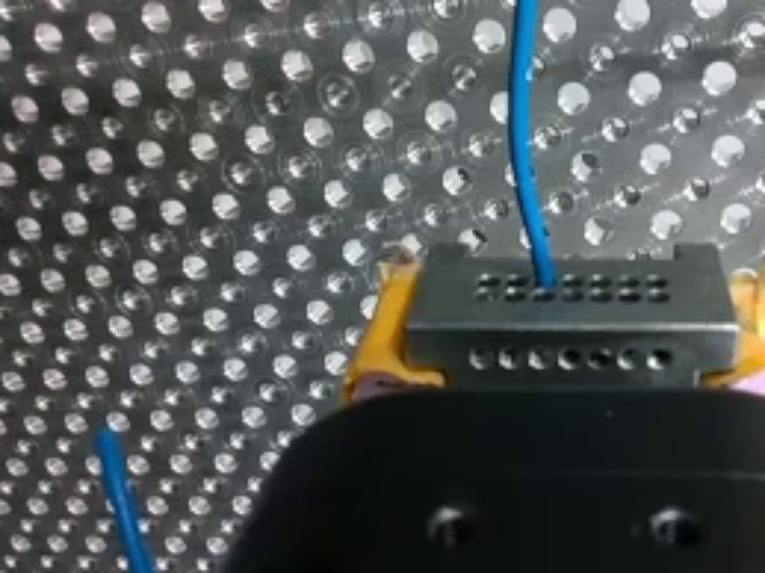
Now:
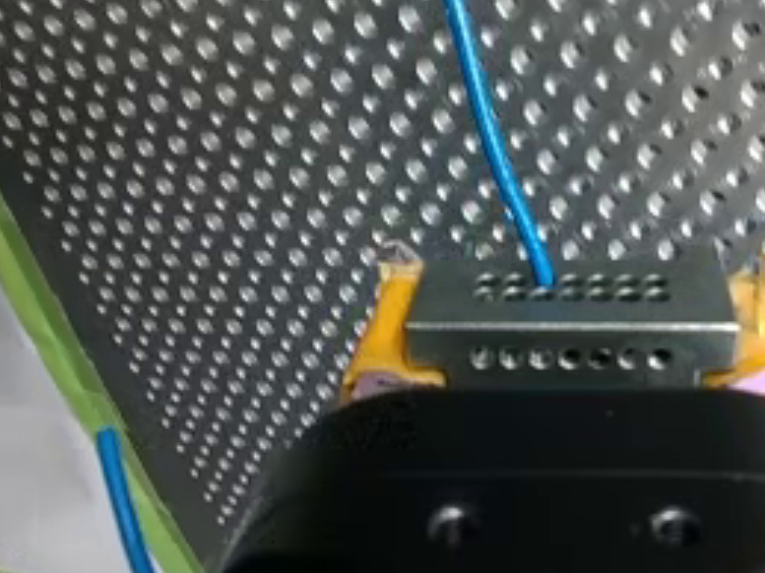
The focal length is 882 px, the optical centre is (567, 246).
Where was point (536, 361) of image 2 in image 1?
moved
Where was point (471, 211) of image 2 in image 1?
[22, 540]
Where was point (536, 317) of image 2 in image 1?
moved
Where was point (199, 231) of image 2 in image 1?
out of view
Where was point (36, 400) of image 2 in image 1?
out of view
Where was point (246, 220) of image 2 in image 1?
out of view
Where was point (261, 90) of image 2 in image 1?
out of view
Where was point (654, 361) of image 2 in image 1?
moved
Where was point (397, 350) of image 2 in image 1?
on the gripper
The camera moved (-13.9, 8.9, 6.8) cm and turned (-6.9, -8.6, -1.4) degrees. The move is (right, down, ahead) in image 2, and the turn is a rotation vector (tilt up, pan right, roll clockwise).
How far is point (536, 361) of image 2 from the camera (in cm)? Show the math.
Match in image 1: it moved, so can't triangulate
Depth by eye ≈ 11.5 cm
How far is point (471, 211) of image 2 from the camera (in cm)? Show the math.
Match in image 1: (22, 540)
Lens distortion: small
Without the rotation = (22, 540) rotated by (6.9, 8.6, 1.4) degrees = (198, 398)
Disparity in x = 198 - 471 = -273 px
Pixels from centre = 198 - 567 = -369 px
Depth = (focal length · move right - pixels from centre · move ahead) / disparity = (882 · (-13.9) - (-369) · 6.8) / (-273) = (-12259.8 - (-2509.2)) / (-273) = -9750.6 / (-273) = 35.7 cm
